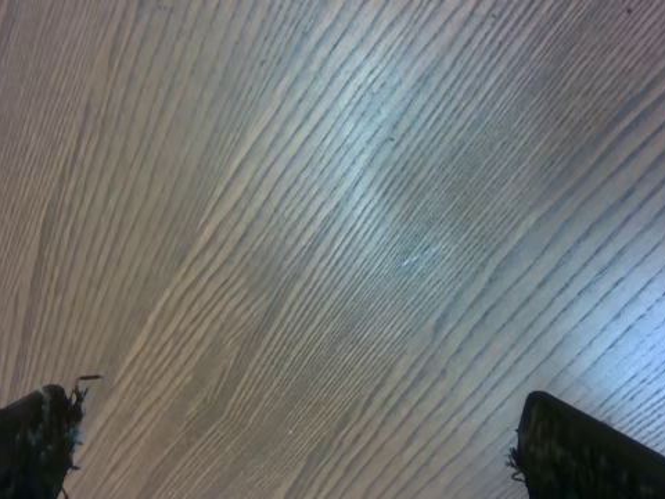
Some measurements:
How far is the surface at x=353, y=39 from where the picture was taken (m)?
0.255 m
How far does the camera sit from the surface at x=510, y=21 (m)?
0.234 m
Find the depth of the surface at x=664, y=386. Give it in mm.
263 mm
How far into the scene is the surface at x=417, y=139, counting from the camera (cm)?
26.1 cm
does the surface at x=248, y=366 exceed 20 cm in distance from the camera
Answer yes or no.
yes
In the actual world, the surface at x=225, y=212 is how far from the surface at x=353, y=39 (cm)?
13.7 cm
